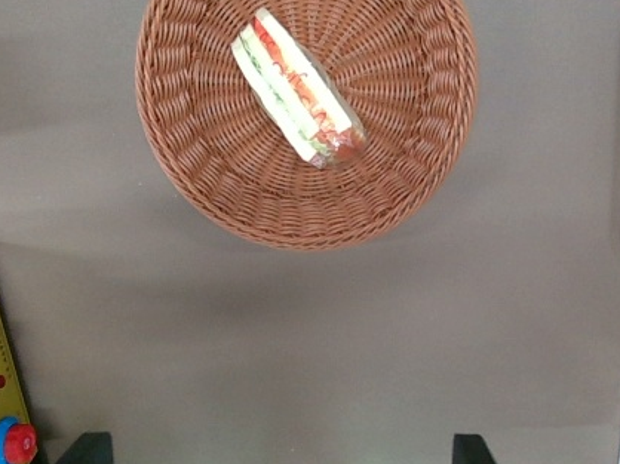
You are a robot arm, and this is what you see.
Shift needed to aim at the round reddish-brown wicker basket seen at x=208, y=178, excluding any forward motion? In meters, please. A rough figure will do. If something is missing from the image, reply none. 0.10 to the left, then 0.06 up
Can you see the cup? No.
